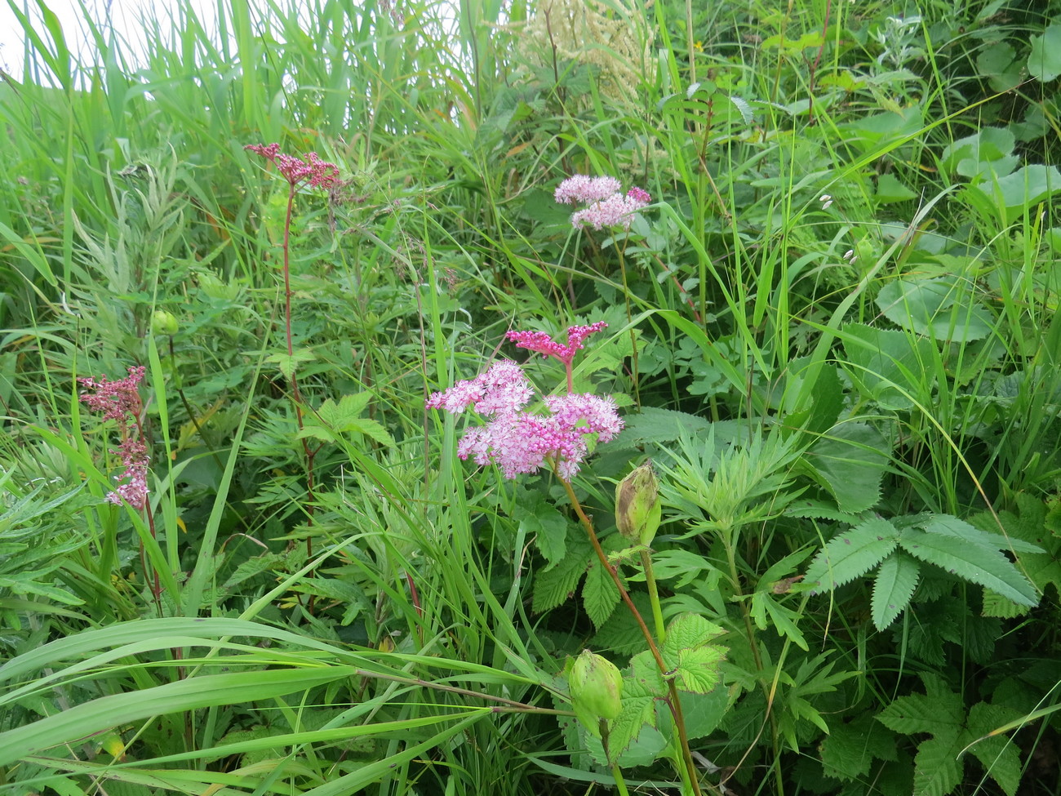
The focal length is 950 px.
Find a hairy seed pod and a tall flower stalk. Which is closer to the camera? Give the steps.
Hairy seed pod: pixel (639, 505), depth ≈ 48.4 cm
Tall flower stalk: pixel (319, 181), depth ≈ 78.0 cm
Compare the depths: 48.4 < 78.0
Closer: hairy seed pod
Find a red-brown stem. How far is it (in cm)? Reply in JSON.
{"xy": [290, 364], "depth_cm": 73.3}
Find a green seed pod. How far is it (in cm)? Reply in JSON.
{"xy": [594, 690], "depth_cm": 46.6}
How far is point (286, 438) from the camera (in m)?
0.782
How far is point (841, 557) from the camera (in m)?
0.590
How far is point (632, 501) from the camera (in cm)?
48.3
